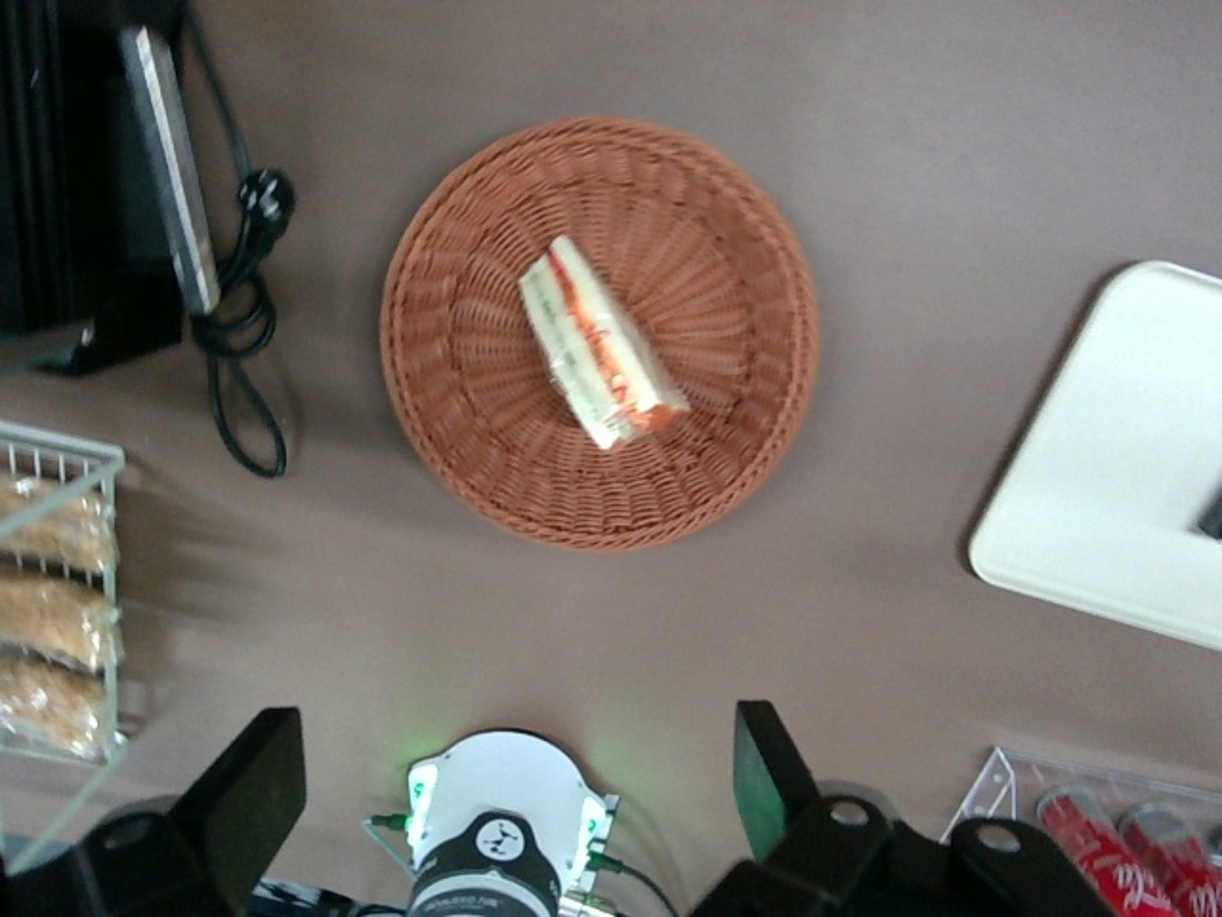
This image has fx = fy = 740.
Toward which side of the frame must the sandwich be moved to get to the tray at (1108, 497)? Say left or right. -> right
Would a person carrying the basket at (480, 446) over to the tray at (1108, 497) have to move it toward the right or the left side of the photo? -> right
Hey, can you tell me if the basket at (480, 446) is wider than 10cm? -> yes
